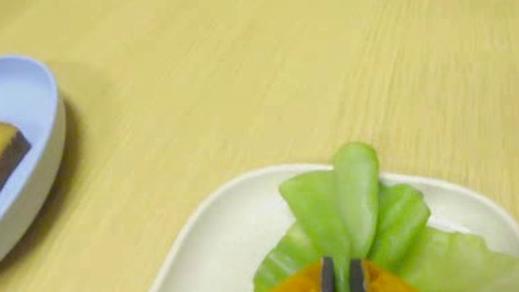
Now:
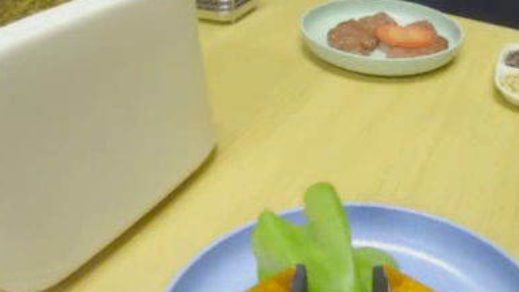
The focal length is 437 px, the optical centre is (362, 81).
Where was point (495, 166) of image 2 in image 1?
[148, 19]
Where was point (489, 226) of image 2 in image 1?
[104, 67]
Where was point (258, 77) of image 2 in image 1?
[20, 0]
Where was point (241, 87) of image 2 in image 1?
[5, 11]
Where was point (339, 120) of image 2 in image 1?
[53, 14]
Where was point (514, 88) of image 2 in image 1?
out of view
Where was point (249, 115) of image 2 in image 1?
out of view
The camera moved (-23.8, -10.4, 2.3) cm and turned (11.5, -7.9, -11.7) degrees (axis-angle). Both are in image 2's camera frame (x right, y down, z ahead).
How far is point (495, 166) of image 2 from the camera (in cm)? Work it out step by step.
In image 1: (148, 19)
Lens distortion: too large to triangulate
Depth by eye ≈ 34.8 cm
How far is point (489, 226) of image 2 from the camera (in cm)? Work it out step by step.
In image 1: (104, 67)
Lens distortion: too large to triangulate
Depth by eye ≈ 28.0 cm
